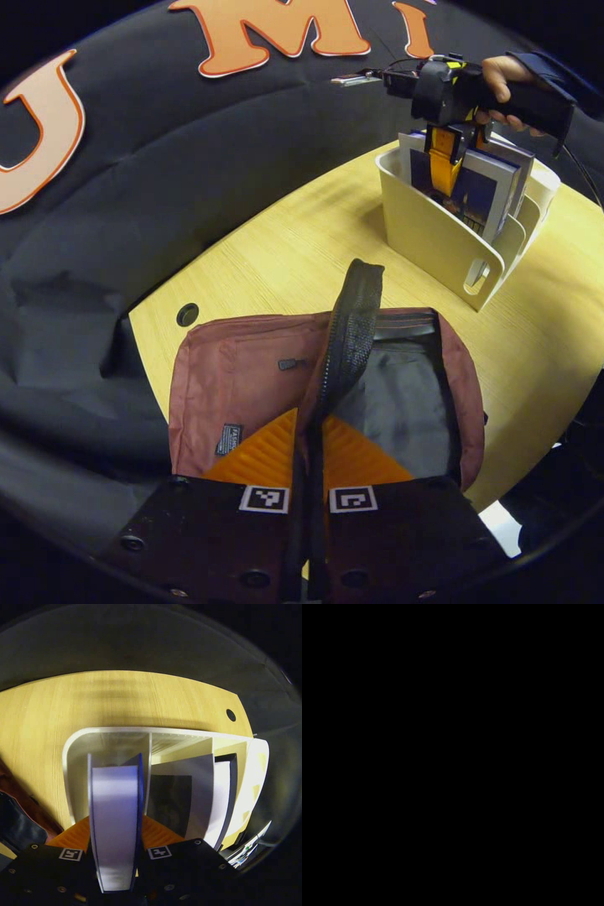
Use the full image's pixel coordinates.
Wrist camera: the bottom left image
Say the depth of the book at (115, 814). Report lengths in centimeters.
9.2cm.

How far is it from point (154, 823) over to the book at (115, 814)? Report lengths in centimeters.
4.9cm.

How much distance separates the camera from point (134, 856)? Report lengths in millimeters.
85mm.

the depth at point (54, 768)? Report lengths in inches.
9.8in.

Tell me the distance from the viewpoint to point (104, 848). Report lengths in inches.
3.1in.

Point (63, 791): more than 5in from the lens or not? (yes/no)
Yes.

